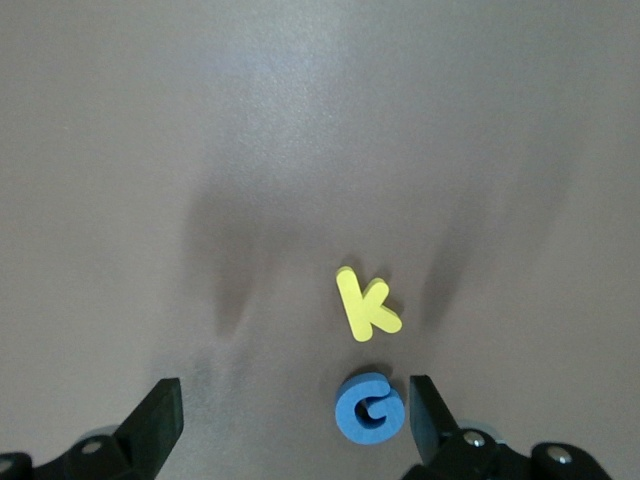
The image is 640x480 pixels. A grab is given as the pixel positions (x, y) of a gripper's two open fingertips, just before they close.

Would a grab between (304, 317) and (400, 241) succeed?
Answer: Yes

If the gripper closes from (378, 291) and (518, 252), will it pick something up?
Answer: No

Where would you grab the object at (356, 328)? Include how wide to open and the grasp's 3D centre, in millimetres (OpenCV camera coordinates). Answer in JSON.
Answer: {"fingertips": [[320, 313], [413, 284]], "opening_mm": 44, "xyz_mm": [20, 26, 176]}

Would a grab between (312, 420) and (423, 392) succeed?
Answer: Yes

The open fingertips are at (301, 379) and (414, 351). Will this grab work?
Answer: No

